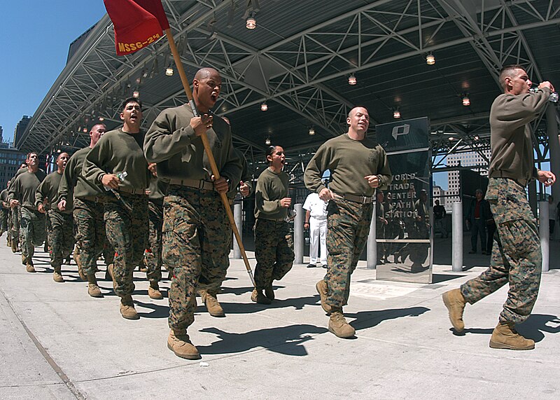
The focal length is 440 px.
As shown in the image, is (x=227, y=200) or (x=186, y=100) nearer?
(x=227, y=200)

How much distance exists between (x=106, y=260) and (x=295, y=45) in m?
11.9

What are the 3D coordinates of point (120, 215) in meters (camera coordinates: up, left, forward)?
(-0.15, 1.57, 4.30)

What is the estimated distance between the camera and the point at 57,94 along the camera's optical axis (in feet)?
70.7

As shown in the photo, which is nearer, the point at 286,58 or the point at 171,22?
the point at 171,22

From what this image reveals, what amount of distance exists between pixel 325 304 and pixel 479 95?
1722 centimetres

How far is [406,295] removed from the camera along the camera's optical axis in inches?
224

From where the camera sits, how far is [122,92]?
17.6 meters

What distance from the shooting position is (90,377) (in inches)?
97.8

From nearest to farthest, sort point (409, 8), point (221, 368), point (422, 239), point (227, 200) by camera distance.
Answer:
point (221, 368) → point (227, 200) → point (422, 239) → point (409, 8)

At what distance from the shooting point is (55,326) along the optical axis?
142 inches

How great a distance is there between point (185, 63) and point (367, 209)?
13.4 m

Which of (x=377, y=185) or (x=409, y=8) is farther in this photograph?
(x=409, y=8)

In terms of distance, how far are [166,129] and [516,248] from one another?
2700 mm

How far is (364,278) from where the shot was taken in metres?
7.46

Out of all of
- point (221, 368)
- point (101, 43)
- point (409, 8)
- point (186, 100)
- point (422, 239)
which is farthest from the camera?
point (186, 100)

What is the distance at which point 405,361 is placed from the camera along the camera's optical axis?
2926 mm

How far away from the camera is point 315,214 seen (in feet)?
32.3

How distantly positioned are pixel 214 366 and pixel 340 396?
0.88 meters

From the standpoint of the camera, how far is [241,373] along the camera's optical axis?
105 inches

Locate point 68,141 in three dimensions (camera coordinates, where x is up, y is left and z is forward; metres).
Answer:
(3.52, 12.82, 26.62)

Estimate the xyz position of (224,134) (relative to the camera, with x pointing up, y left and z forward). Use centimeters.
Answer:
(50, 43, 338)

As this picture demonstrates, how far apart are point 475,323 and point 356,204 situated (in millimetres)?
1554
